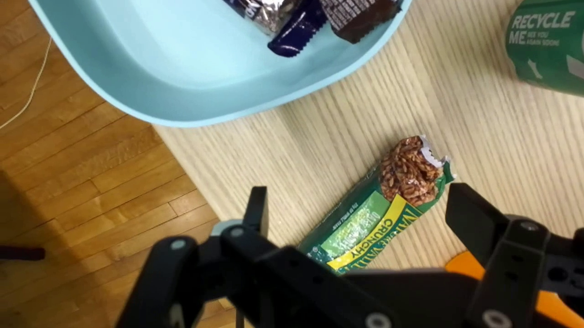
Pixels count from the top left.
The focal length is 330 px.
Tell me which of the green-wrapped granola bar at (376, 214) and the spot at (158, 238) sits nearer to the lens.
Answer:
green-wrapped granola bar at (376, 214)
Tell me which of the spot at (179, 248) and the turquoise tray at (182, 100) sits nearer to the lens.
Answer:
spot at (179, 248)
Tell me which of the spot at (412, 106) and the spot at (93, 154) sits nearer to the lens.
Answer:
spot at (412, 106)
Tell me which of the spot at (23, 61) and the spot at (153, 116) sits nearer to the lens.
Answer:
spot at (153, 116)
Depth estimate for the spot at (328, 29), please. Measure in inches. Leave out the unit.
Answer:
7.5
